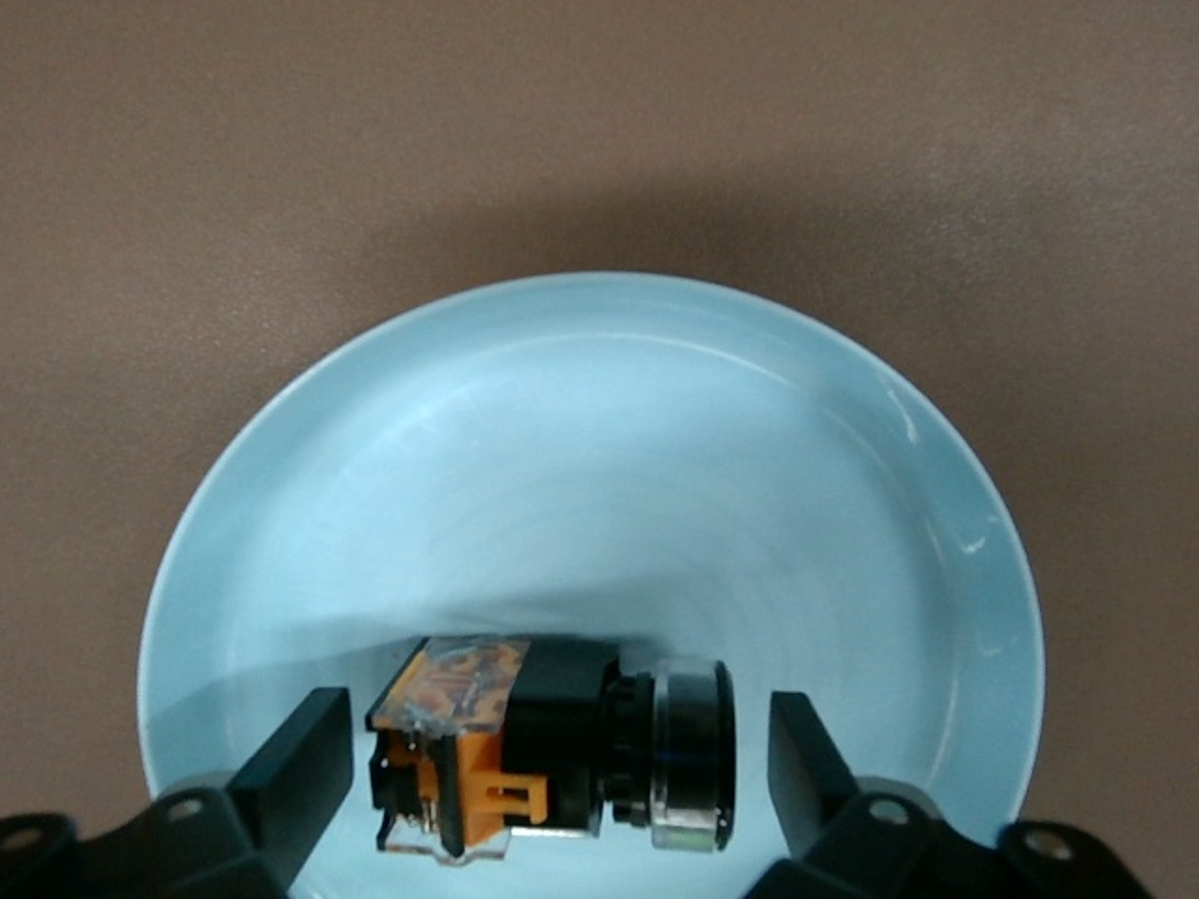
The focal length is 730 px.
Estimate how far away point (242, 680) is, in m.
0.153
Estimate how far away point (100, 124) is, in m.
0.139
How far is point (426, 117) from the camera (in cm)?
14.2
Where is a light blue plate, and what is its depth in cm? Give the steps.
Pixel: (660, 463)
Endpoints: (156, 586), (1031, 586)
Span in pixels = 1031 - 156 = 875 px
True span ~ 17.4 cm
Distance = focal length * true span / span in pixels = 730 * 17.4 / 875 = 14.5 cm
